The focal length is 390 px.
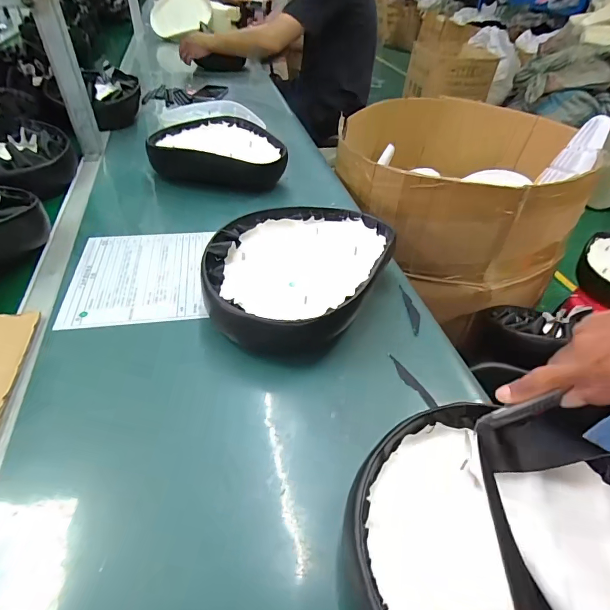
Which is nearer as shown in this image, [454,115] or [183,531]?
[183,531]

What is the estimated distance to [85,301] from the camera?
52.3 cm

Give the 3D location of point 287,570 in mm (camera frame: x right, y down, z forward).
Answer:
(-14, 216, 320)

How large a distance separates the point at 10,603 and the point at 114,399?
17.3cm

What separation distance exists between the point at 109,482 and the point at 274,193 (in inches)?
23.72

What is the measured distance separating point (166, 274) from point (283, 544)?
1.301 feet

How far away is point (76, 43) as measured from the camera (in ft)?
5.28

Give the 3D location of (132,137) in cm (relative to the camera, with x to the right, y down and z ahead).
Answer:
(-46.3, -45.1, 105.4)

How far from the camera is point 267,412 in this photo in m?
0.41

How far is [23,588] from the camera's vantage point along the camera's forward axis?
11.56 inches

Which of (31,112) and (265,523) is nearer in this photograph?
(265,523)

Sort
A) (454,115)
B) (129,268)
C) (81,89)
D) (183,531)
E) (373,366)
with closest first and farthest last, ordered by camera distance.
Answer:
(183,531)
(373,366)
(129,268)
(81,89)
(454,115)

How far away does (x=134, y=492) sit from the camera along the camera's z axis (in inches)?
13.97

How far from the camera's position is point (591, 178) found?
83.0cm

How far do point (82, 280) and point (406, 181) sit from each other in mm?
594

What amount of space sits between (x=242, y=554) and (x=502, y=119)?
55.95 inches

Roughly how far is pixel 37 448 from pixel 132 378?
0.10m

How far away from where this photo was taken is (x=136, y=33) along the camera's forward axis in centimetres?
209.7

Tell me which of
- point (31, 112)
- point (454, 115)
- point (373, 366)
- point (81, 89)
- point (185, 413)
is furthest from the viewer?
point (454, 115)

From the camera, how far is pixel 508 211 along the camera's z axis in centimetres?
76.0

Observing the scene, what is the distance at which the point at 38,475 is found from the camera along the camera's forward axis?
1.165 feet

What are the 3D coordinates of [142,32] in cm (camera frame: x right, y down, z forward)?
(-85.7, -143.8, 207.2)

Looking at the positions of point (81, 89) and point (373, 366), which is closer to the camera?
point (373, 366)
